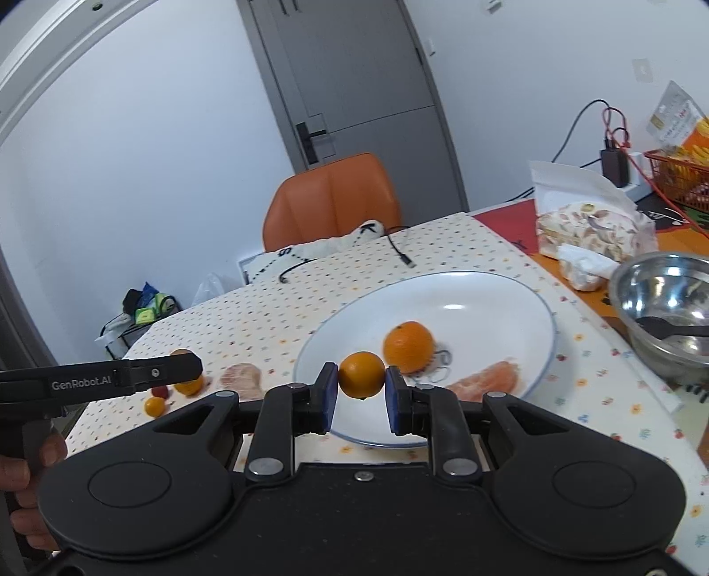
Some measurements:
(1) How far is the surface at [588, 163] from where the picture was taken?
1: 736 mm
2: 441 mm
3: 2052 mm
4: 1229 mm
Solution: 1
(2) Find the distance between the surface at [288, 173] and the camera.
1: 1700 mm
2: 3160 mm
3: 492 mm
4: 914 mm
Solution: 1
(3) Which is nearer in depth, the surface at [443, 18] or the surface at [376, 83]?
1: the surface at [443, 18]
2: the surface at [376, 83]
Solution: 1
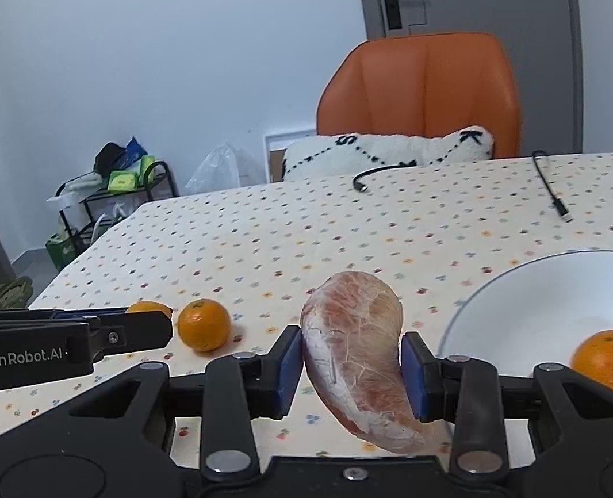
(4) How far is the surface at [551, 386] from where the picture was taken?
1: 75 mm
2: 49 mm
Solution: 1
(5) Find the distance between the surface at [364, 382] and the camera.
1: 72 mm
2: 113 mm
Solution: 2
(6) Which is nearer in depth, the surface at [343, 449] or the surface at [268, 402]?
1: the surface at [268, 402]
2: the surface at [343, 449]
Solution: 1
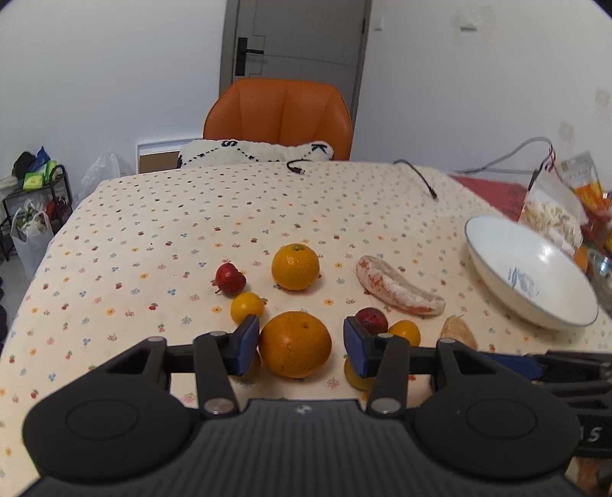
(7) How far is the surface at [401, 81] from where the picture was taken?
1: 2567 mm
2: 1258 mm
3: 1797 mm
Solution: 2
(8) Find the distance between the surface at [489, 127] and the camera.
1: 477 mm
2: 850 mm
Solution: 2
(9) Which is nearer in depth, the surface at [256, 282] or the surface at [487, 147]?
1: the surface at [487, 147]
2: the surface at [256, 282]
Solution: 2
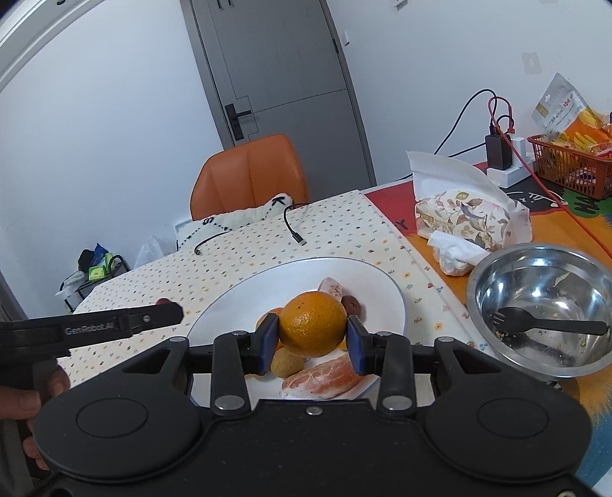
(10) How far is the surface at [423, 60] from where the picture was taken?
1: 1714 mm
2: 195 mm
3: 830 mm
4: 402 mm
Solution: 3
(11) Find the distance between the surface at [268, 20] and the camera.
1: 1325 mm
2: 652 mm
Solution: 1
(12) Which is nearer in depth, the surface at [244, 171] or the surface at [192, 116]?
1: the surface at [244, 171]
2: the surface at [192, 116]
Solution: 1
